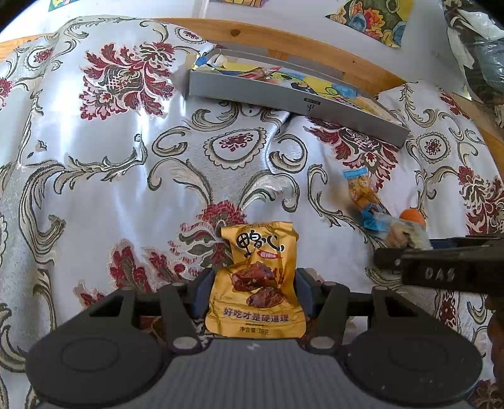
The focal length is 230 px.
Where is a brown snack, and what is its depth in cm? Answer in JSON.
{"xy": [268, 297], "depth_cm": 14.1}
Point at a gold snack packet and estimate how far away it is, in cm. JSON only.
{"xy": [252, 301], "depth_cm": 13.8}
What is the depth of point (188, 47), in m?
0.307
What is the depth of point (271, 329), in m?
0.127
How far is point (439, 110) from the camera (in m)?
0.317
